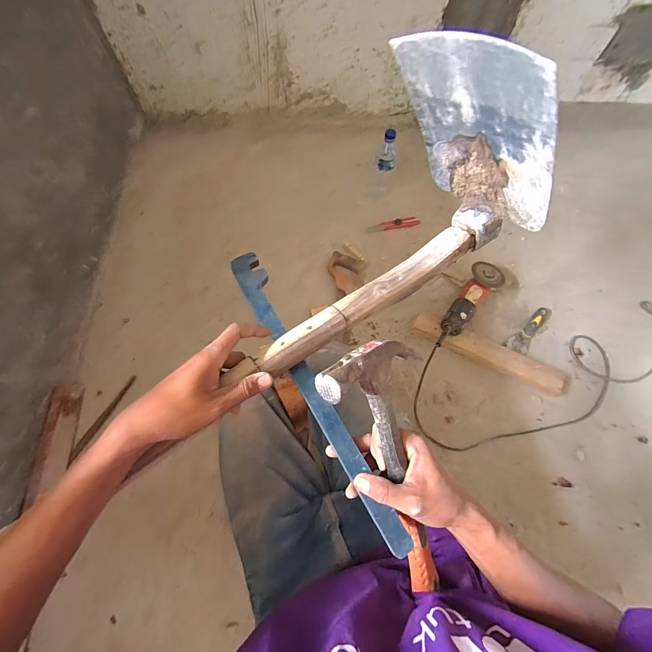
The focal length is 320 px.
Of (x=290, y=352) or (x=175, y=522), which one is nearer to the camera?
(x=290, y=352)

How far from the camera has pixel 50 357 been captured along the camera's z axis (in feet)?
2.517

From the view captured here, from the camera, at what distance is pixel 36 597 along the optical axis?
0.254 meters

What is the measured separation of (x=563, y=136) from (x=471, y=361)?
914 millimetres

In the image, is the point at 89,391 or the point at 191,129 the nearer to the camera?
the point at 89,391

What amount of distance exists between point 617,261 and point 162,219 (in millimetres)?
1486

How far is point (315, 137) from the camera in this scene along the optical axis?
1258mm

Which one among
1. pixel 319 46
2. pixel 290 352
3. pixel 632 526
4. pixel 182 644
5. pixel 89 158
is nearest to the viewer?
pixel 290 352

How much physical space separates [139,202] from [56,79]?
0.324 metres

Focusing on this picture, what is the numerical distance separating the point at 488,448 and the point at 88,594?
0.934 metres

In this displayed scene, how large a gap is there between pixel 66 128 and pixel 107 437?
941mm

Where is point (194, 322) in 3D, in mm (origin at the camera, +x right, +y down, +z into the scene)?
(-390, -10, 965)

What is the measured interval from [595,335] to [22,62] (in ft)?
5.156

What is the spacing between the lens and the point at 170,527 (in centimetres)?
72.5

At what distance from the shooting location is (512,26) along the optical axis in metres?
0.960

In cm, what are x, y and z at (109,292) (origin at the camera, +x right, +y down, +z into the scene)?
(-61.1, -9.5, 91.7)

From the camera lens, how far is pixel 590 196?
1.120 metres

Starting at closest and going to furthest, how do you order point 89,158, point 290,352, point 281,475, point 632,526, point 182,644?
point 290,352 < point 281,475 < point 182,644 < point 632,526 < point 89,158

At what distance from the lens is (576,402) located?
2.852 feet

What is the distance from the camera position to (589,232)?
3.688ft

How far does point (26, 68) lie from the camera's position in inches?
27.99

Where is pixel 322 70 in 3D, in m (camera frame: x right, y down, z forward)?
(-0.012, -0.846, 1.075)
